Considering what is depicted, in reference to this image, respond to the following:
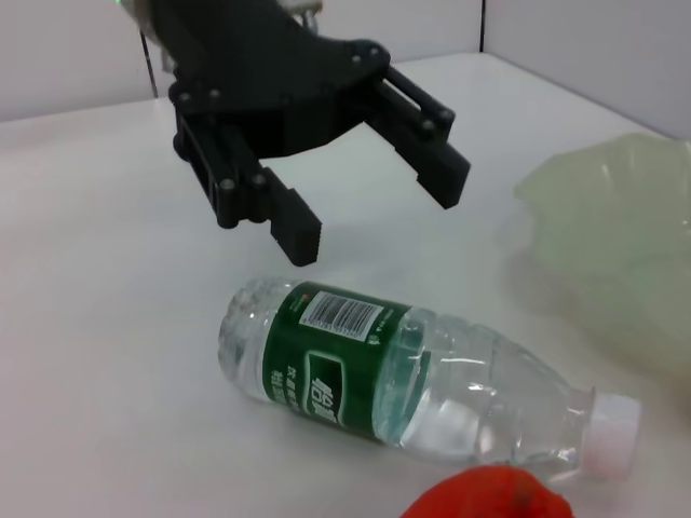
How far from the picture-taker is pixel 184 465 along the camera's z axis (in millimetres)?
292

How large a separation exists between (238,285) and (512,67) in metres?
0.505

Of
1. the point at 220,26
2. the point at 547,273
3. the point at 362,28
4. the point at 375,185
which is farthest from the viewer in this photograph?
the point at 362,28

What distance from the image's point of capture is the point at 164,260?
0.442 m

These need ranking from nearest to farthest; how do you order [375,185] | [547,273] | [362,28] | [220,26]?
[220,26], [547,273], [375,185], [362,28]

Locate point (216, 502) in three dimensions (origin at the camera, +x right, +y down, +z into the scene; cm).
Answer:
(-5.7, 10.1, 27.5)

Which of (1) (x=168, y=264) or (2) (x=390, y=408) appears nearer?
(2) (x=390, y=408)

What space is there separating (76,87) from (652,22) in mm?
575

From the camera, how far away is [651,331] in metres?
0.354

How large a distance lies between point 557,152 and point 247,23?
37.3 cm

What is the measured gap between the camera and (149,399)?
32.9cm

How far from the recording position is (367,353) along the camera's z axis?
0.882ft

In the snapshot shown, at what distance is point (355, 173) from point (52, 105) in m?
0.380

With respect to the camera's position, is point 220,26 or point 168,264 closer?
point 220,26

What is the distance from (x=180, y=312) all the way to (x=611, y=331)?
0.245m

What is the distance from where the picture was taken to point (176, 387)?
13.19 inches

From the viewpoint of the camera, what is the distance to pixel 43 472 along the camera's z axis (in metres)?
0.293

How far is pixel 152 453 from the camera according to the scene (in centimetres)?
29.9

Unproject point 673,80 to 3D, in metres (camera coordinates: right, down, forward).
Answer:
(0.270, -0.152, 0.556)

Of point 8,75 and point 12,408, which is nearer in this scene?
point 12,408

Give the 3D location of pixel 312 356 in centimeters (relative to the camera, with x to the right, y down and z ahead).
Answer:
(-1.7, 4.1, 27.8)

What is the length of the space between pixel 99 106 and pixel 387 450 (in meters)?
0.587

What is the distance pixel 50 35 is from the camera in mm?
679
